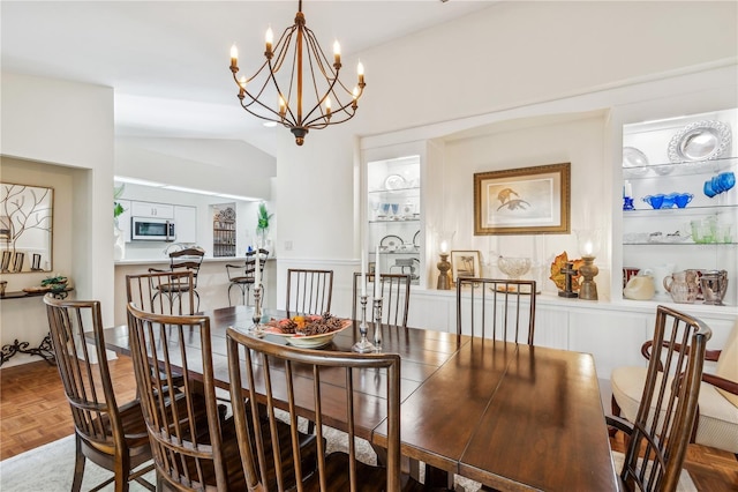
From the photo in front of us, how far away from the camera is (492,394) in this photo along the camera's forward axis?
49.0 inches

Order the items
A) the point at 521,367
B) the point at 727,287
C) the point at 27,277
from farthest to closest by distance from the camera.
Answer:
1. the point at 27,277
2. the point at 727,287
3. the point at 521,367

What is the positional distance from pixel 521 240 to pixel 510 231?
128 millimetres

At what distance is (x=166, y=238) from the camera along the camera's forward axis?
733cm

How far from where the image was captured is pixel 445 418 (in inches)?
42.3

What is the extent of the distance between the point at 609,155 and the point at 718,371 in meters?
1.54

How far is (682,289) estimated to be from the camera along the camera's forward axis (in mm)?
2369

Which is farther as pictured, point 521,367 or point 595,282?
point 595,282

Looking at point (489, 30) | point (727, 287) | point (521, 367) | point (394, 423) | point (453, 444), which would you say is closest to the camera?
point (394, 423)

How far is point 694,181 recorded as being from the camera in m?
2.43

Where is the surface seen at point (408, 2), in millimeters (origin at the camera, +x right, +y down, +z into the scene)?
(311, -1897, 2811)

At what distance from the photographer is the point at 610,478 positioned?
2.66 ft

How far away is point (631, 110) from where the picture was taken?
8.01 feet

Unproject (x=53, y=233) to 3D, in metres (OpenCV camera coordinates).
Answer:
(-3.35, -0.13, 3.82)

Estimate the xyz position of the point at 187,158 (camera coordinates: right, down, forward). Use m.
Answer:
(-3.19, -1.53, 6.32)

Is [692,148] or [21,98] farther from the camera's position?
[21,98]

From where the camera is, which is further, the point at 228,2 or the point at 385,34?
the point at 385,34

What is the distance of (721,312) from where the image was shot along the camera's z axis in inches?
86.0

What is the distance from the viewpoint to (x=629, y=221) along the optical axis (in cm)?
255

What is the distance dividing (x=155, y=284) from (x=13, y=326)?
1.36m

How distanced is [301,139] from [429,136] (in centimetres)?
153

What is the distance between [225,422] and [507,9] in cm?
334

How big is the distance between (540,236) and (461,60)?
1623 millimetres
